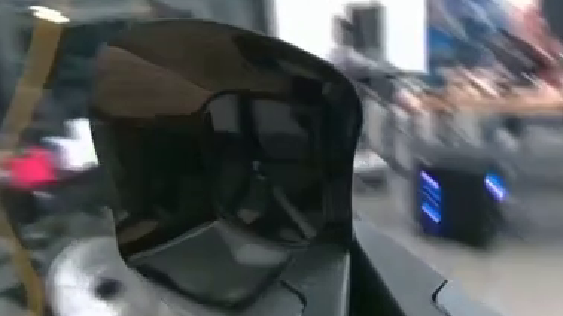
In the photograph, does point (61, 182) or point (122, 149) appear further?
point (61, 182)

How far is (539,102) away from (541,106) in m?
0.034

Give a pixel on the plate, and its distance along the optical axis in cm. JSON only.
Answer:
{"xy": [215, 157], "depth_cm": 13.8}

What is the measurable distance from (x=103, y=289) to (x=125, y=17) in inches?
103.41

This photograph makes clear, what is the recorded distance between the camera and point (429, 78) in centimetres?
332.5

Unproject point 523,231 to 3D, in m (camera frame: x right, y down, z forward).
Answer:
(1.489, 0.453, 2.883)

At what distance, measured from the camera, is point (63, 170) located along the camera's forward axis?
94.11 inches

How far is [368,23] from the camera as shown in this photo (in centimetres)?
346.6

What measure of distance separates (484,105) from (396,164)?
101.7 centimetres

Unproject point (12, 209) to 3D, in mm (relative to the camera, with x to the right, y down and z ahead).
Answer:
(-1395, 267, 2577)

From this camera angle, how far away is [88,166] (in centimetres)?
247.7

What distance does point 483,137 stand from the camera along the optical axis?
10.533ft

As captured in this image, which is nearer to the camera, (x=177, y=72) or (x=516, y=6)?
(x=177, y=72)

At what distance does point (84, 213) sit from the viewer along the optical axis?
11.497ft

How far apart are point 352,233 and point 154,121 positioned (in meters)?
0.072

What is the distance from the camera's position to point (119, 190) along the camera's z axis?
0.152 m

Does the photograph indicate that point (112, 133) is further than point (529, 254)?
No

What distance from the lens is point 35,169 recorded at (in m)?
2.307
